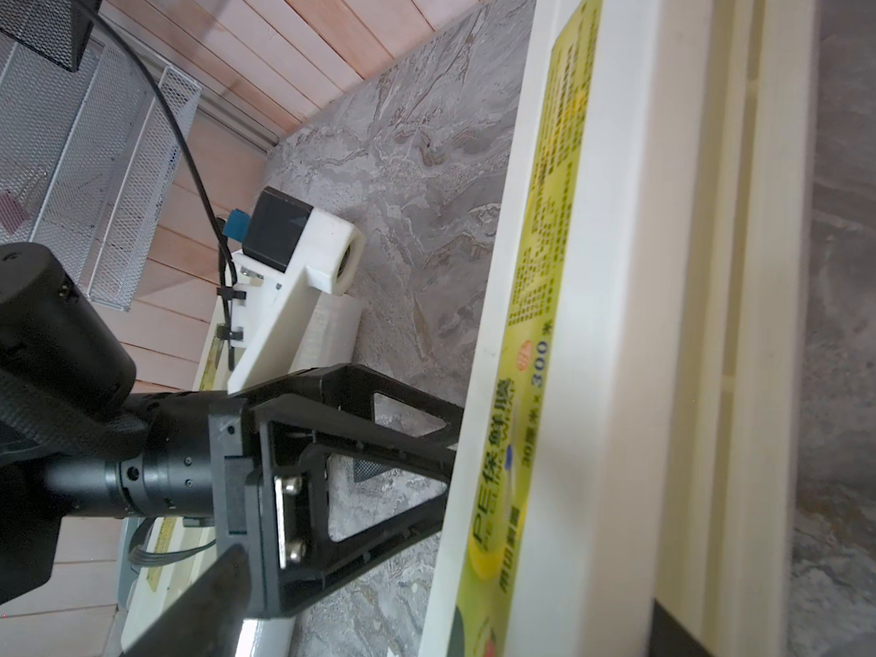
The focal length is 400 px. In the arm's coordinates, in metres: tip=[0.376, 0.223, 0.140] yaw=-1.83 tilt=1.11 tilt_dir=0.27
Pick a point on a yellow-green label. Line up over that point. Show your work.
Yellow-green label: pixel (479, 628)
Spot straight below the gripper: (461, 564)
Error right in the picture ~ 0.010 m
Error up in the picture ~ -0.012 m
Picture right, in the arm's axes = (cos(yaw), sin(yaw)) = (cos(-1.83), sin(-1.83)) = (-0.256, -0.967)
Picture up, in the arm's axes = (-sin(yaw), cos(yaw)) = (0.967, -0.256)
Move = error right * picture right + error up * picture up = 0.010 * (-0.256, -0.967) + (-0.012) * (0.967, -0.256) = (-0.014, -0.007) m
Target = tip + move = (0.376, 0.223) + (-0.014, -0.007) = (0.362, 0.216) m
Length of the move = sqrt((-0.014)**2 + (-0.007)**2) = 0.016 m
Lined up to begin with (within 0.02 m)? 0.016 < 0.02, so yes
